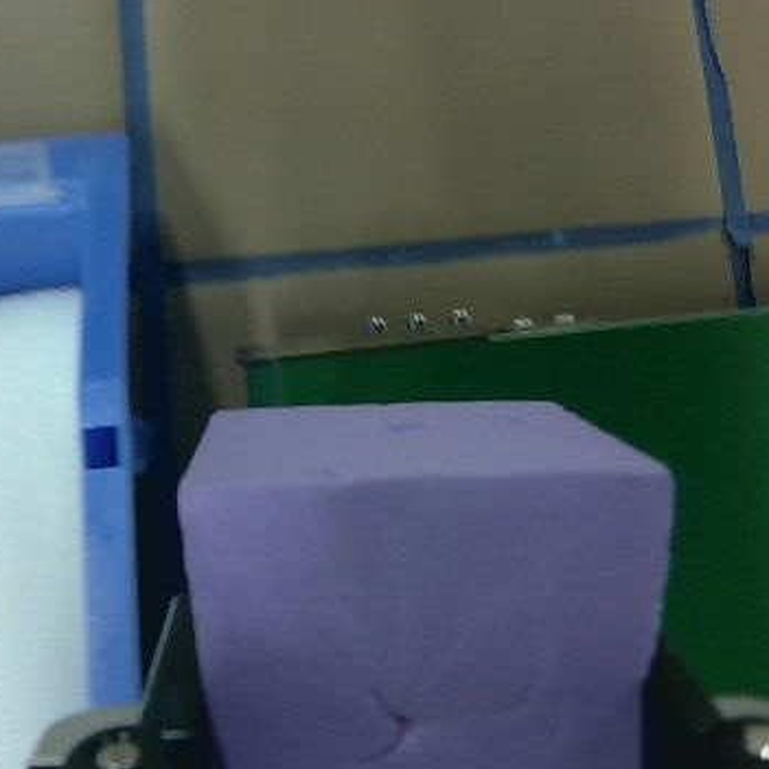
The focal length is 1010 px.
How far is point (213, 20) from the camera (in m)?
0.411
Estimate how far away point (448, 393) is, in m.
0.328
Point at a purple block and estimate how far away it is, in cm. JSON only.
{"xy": [423, 586], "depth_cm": 14.7}
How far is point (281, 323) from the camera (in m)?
0.395
